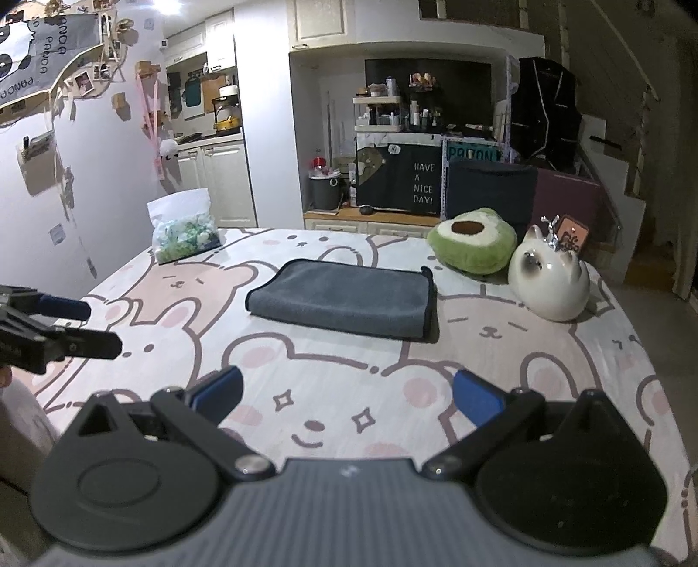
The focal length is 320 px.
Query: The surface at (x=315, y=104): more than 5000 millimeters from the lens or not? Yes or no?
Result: no
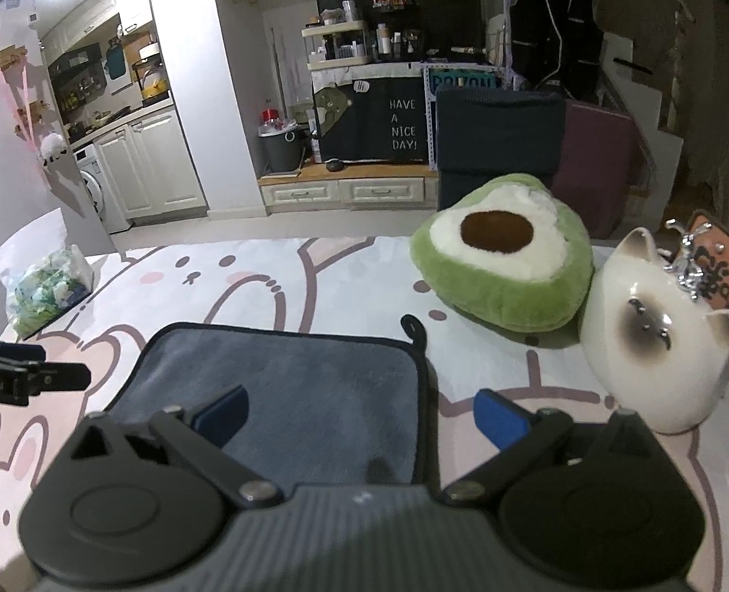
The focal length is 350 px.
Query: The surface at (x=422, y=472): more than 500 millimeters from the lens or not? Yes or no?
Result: no
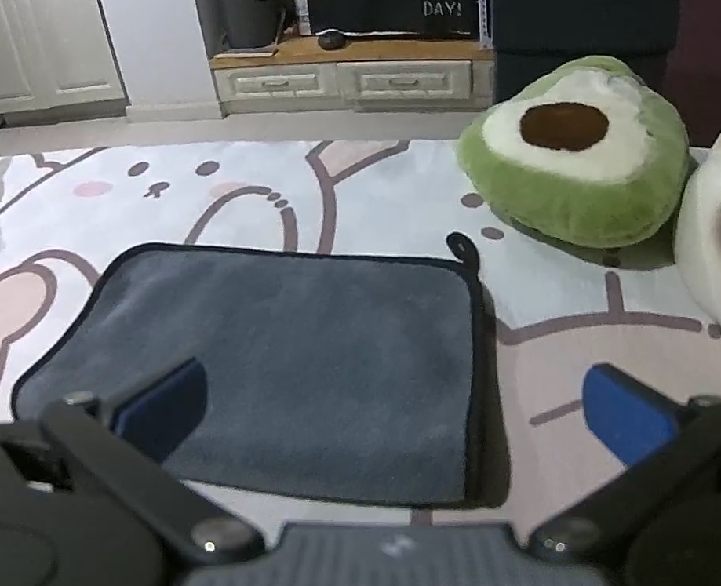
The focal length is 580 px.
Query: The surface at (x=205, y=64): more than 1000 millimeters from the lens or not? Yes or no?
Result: yes
